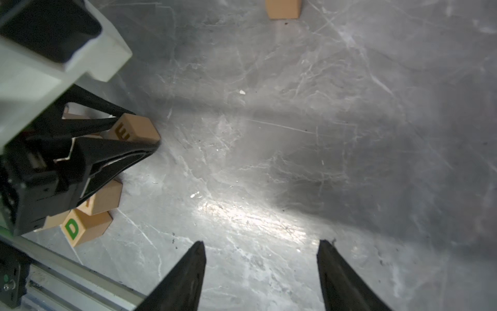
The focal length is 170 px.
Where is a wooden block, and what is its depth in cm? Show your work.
Pixel: (81, 227)
Opposite edges: (81, 210), (93, 239)
Size in the image = √((93 − 81)² + (239 − 210)²) = 31 px
Physical size ≈ 3.8 cm
Depth = focal length × physical size / size in the image = 170 × 3.8 / 31 = 20.8 cm
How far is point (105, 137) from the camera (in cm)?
18.0
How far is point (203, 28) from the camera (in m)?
0.187
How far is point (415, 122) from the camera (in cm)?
13.7
